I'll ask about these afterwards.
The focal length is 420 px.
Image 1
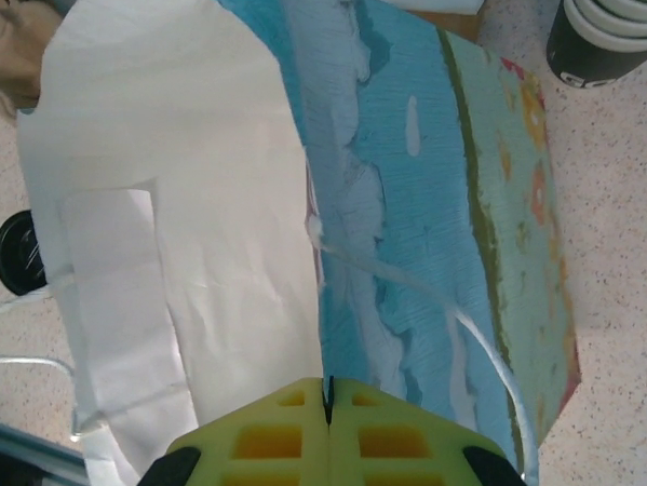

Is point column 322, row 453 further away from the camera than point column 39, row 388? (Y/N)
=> N
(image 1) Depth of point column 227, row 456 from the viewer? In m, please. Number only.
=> 0.06
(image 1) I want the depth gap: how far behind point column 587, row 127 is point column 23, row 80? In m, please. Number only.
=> 0.07
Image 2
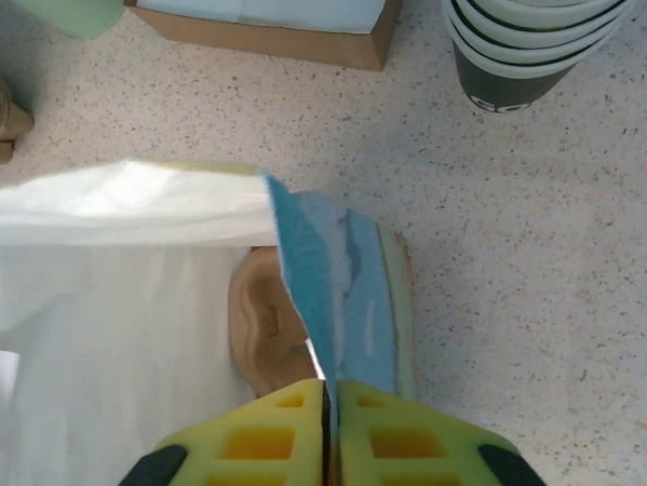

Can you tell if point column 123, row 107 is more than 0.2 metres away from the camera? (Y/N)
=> Y
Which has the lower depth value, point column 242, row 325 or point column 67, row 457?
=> point column 67, row 457
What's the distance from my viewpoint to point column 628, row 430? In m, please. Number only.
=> 0.28
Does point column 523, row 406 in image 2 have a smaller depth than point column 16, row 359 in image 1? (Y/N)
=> Y
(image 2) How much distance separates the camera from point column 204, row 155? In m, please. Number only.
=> 0.37
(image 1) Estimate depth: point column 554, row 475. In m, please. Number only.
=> 0.34
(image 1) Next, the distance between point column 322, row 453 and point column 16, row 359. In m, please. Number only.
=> 0.57
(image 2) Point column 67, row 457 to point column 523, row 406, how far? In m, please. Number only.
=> 0.28
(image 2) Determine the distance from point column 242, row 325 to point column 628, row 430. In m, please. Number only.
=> 0.27
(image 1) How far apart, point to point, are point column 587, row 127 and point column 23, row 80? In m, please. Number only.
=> 0.52
